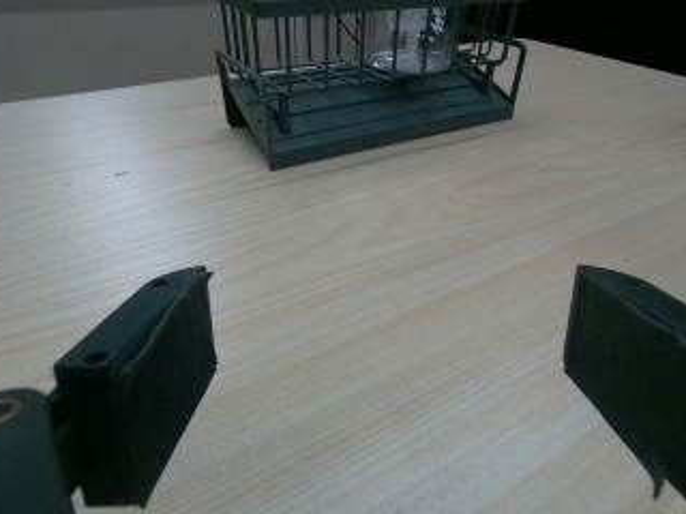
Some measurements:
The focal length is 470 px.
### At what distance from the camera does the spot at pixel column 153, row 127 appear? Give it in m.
~0.383 m

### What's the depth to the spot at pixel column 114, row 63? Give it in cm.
~160.3 cm

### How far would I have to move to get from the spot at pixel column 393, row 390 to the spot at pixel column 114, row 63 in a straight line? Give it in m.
~1.786 m

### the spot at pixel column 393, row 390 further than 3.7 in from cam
yes

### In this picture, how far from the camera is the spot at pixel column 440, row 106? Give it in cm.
~38.2 cm

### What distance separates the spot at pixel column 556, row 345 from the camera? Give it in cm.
~19.4 cm

